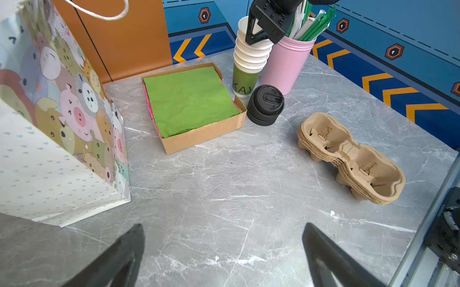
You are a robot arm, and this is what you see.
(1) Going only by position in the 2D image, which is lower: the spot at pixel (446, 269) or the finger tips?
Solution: the spot at pixel (446, 269)
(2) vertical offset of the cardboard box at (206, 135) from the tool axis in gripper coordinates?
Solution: down 70 millimetres
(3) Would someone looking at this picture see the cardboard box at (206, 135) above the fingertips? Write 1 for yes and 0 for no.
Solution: 1
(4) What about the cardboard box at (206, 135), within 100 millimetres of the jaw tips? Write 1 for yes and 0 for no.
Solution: 0
